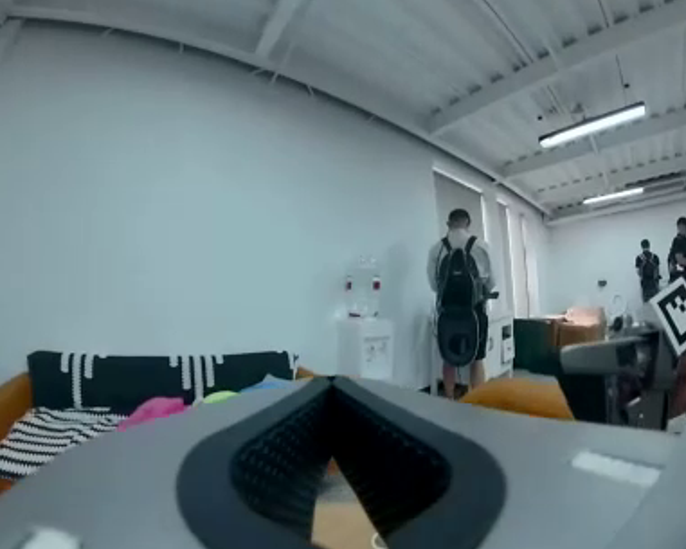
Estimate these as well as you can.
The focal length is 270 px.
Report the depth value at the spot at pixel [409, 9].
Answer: 1.32 metres
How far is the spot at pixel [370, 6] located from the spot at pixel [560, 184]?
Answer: 4.68 metres
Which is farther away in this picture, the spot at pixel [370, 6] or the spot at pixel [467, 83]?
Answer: the spot at pixel [467, 83]
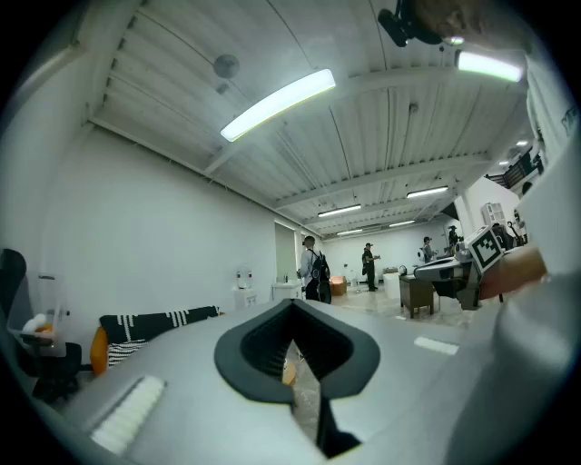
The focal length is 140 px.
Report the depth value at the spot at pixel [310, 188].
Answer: 2.96 metres
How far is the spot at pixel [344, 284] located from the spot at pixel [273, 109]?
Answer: 5.60 metres
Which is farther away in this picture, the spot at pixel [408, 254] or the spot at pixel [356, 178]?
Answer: the spot at pixel [408, 254]
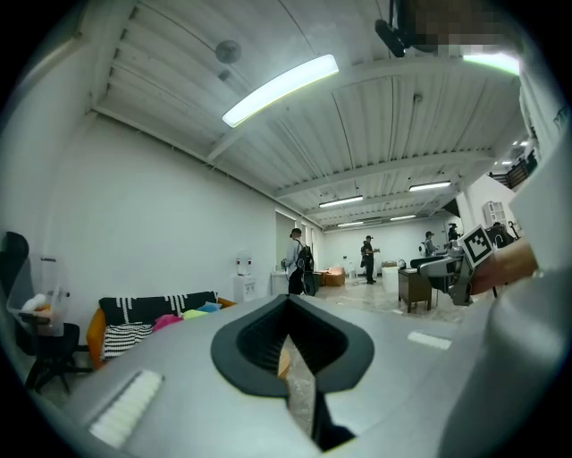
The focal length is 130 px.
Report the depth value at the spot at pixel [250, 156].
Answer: 2.15 metres
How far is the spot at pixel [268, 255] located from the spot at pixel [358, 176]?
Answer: 2.61 metres
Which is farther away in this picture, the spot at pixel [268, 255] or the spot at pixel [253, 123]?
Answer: the spot at pixel [268, 255]
